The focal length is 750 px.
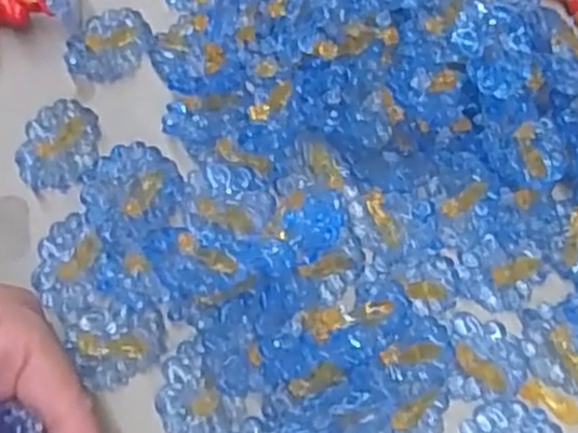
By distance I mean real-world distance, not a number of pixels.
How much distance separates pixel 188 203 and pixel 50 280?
0.058 metres

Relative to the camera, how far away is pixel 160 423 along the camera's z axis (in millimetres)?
277

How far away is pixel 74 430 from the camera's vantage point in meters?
0.232

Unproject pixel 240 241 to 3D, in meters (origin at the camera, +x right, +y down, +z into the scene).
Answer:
(-0.018, 0.009, 0.285)

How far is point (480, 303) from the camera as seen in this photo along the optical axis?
287 millimetres

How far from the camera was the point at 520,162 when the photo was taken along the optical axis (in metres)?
0.280

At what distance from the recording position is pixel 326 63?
0.296 metres

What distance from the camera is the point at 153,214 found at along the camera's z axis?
0.948ft

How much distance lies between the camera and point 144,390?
28.1cm

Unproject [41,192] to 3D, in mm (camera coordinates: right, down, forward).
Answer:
(-97, -10, 303)

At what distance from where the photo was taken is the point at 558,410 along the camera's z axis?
27.5 cm

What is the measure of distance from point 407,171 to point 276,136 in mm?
54

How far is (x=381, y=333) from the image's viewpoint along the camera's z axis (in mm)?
257

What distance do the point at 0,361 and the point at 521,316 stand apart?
0.182 m

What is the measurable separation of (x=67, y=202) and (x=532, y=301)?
186 mm

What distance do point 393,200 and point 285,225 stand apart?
4.5 centimetres

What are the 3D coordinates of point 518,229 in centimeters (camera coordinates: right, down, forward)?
(9.0, 0.5, 28.9)

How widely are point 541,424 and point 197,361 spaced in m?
0.127
